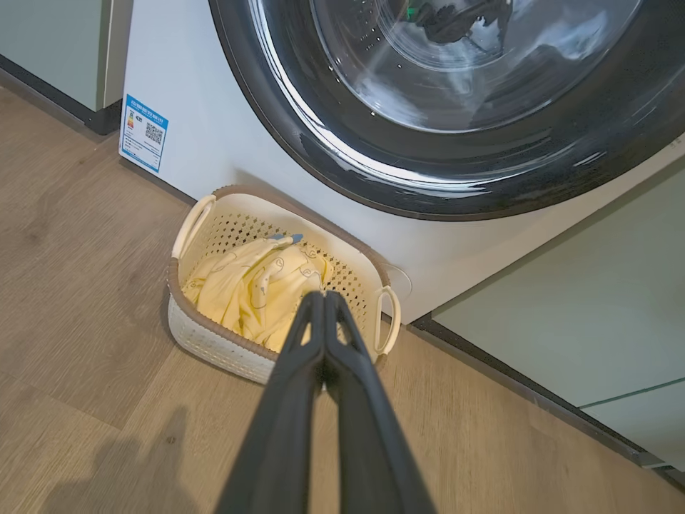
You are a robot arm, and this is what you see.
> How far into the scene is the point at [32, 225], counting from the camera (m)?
roughly 0.462 metres
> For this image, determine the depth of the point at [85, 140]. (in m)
roughly 0.579 metres
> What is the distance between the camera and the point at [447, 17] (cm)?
roughly 34.5 centimetres
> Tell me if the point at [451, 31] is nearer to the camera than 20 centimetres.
nope
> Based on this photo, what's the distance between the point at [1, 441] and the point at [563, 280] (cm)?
roughly 71.9 centimetres
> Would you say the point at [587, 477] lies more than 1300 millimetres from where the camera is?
nope
